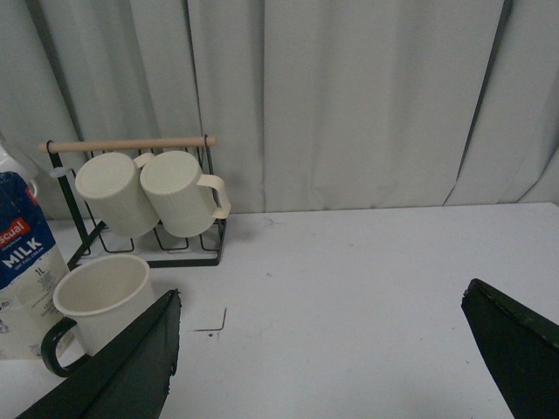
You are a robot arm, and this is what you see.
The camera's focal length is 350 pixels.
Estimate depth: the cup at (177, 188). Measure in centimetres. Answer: 42.2 cm or so.
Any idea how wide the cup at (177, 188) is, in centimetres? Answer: That'd be about 8.6 cm.
